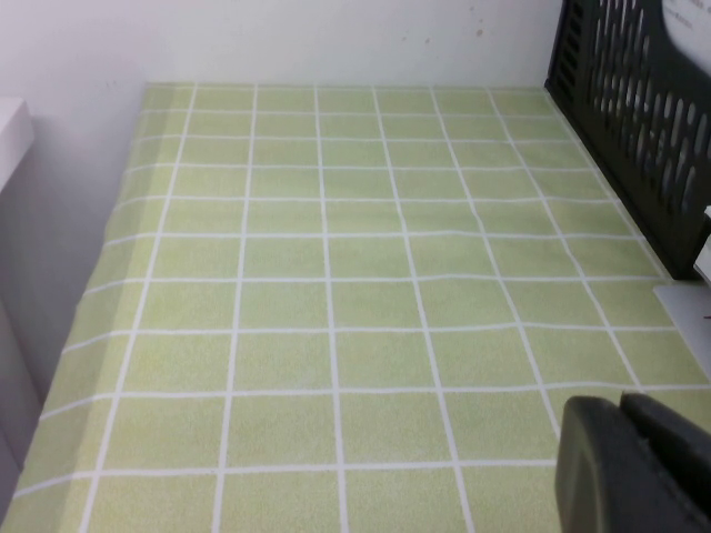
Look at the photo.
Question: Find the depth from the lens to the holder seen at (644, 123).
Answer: Approx. 448mm

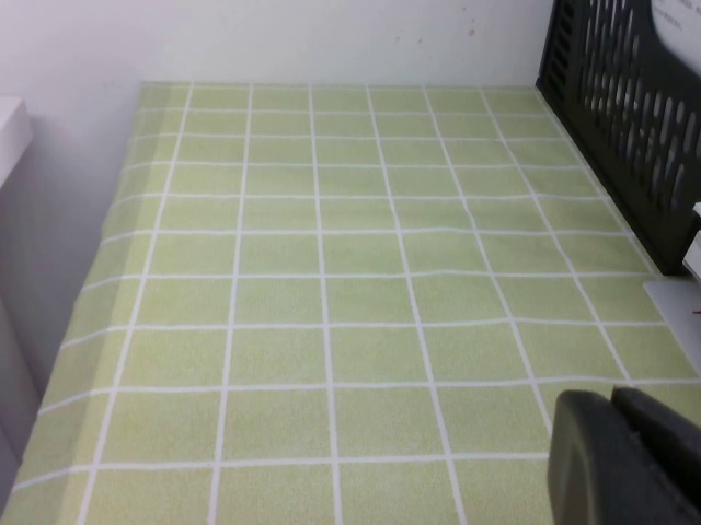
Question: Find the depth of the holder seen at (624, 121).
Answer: Approx. 460mm

